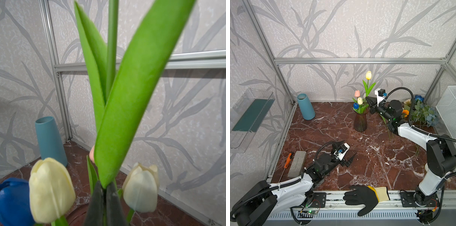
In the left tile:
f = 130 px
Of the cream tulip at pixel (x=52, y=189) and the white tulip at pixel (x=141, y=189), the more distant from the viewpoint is the white tulip.
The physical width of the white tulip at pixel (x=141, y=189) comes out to 3.4 centimeters.
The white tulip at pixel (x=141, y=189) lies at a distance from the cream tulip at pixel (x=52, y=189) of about 7.8 centimeters.
